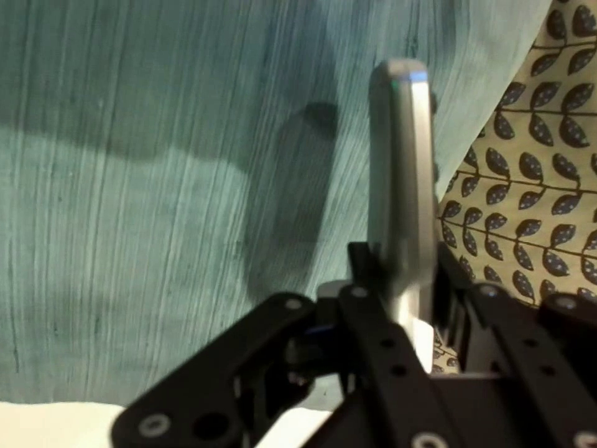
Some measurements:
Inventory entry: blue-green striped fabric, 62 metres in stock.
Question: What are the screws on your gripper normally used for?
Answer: They hold the gripper's parts together.

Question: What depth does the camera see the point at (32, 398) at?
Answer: 24.3 cm

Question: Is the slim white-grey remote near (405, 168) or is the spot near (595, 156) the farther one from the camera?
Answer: the spot near (595, 156)

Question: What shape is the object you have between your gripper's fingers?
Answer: Long and slim, with rounded ends

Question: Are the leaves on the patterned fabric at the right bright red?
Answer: No, they're dark

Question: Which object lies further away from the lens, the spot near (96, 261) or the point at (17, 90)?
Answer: the spot near (96, 261)

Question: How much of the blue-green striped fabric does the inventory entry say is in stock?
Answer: 62 metres

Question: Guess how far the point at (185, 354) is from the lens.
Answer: 23.6 cm

